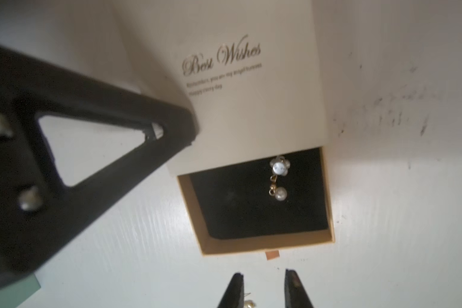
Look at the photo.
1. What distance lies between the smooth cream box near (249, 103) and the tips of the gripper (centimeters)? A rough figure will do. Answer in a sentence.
The distance from the fingertips to the smooth cream box near (249, 103) is 8 centimeters.
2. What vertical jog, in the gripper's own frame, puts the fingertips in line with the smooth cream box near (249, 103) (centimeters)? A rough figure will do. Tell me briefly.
Go 7 centimeters up.
